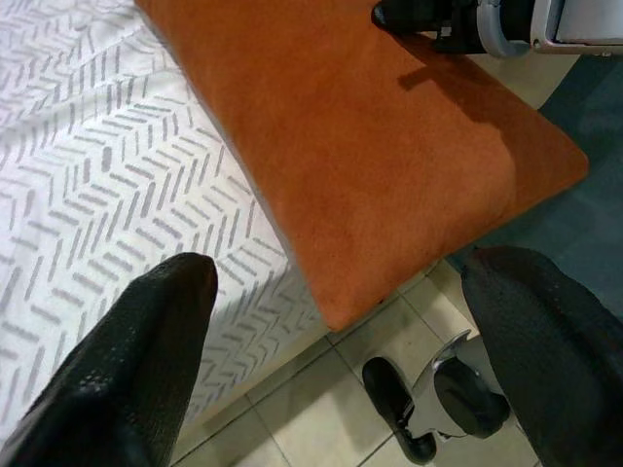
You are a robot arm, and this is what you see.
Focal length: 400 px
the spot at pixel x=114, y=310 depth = 7.0 cm
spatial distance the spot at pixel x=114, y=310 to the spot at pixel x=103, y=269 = 29.5 cm
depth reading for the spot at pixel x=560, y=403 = 6.5 cm
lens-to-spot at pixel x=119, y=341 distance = 6.2 cm
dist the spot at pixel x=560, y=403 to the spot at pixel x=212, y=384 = 43.7 cm
